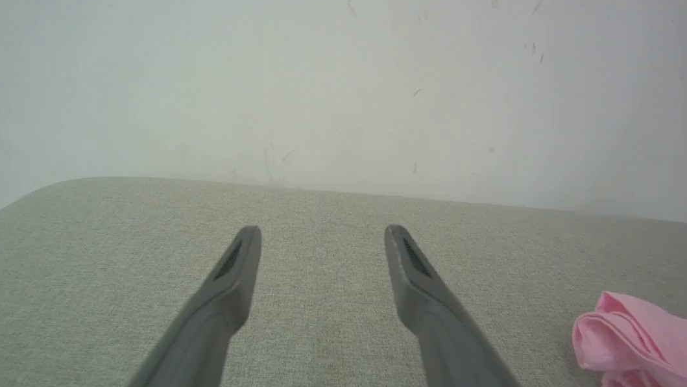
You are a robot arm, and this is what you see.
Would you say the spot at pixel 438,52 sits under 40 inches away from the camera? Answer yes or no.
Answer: yes
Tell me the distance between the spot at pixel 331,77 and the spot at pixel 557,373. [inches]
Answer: roughly 17.5 inches
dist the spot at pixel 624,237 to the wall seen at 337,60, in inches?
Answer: roughly 18.1 inches
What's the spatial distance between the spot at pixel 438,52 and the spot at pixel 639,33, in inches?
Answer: roughly 12.3 inches
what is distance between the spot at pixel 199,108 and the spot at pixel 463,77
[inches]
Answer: roughly 16.8 inches
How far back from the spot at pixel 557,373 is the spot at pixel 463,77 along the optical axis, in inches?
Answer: roughly 11.4 inches
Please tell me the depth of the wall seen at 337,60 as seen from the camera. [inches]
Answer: roughly 19.1 inches
